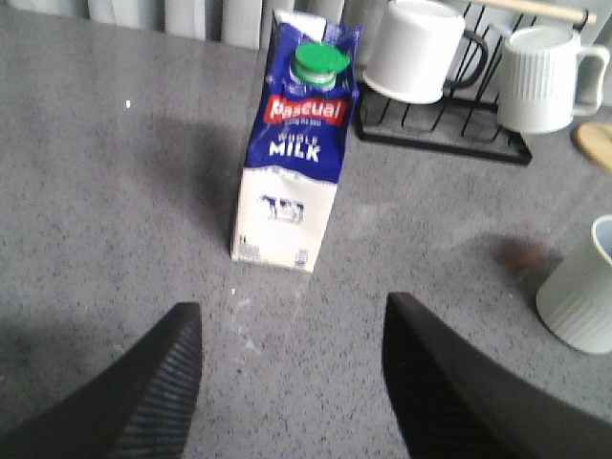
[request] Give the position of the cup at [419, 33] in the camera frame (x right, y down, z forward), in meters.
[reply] (0.115, -0.178, 0.482)
